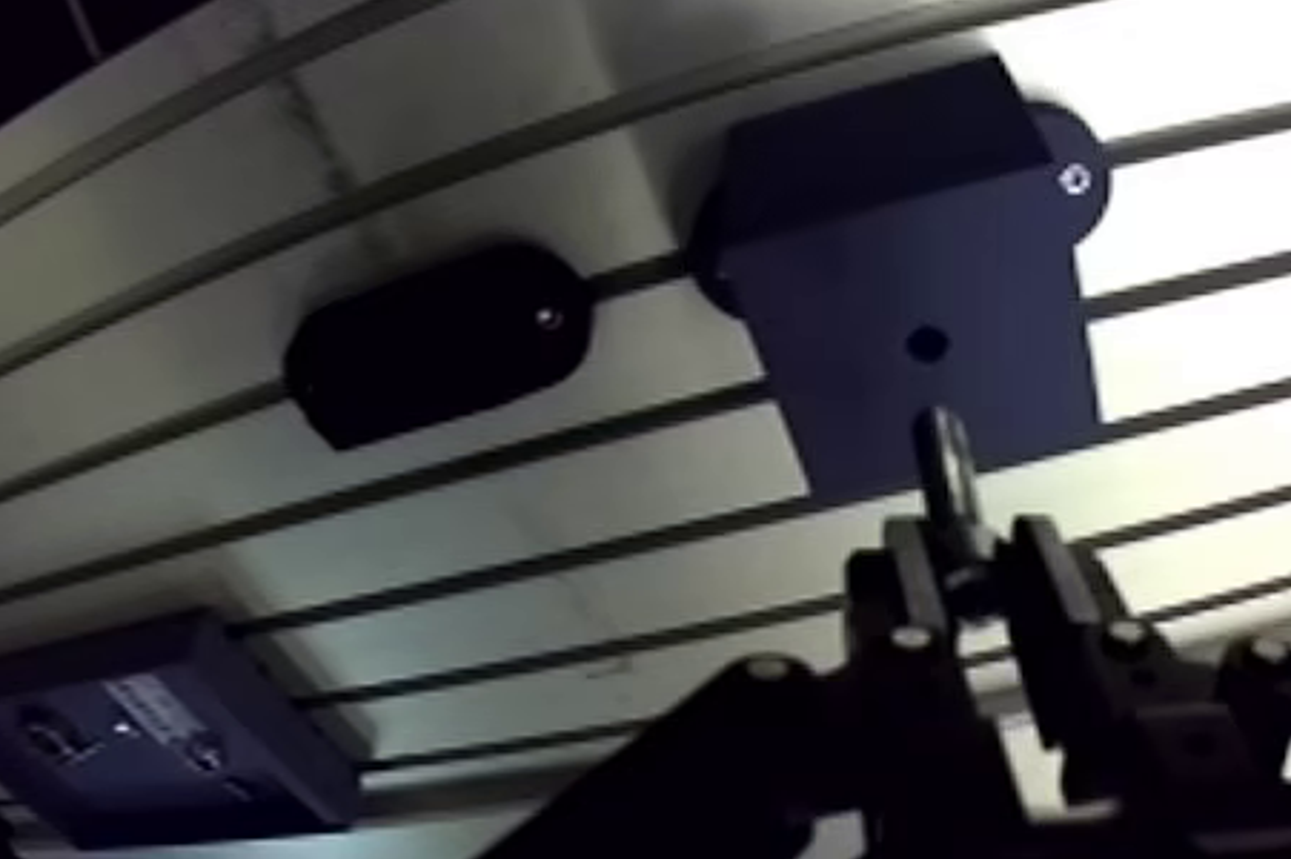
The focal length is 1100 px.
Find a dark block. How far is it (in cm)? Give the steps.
Pixel: (857, 276)
Opposite edges: (745, 326), (1084, 239)
Size in pixels = √((1084 − 745)² + (326 − 239)²) = 350 px
Real size ≈ 7.7 cm
Depth = focal length × real size / size in pixels = 1100 × 7.7 / 350 = 24.2 cm
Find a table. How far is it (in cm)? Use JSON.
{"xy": [1255, 35], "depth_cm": 26.4}
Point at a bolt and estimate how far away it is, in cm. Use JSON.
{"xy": [948, 468], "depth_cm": 19.6}
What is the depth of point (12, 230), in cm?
29.3
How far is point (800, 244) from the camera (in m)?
0.230
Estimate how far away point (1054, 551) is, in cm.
16.1
